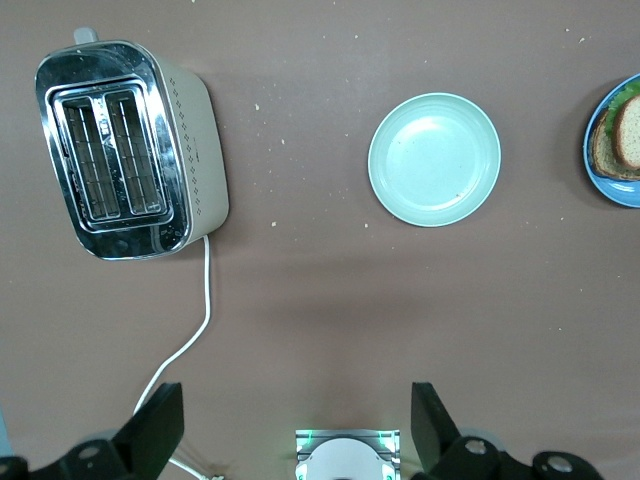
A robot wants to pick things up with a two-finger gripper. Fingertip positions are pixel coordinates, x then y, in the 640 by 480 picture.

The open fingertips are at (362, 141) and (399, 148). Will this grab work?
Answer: Yes

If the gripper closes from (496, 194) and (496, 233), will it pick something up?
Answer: No

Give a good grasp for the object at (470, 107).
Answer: [[463, 176], [499, 182]]

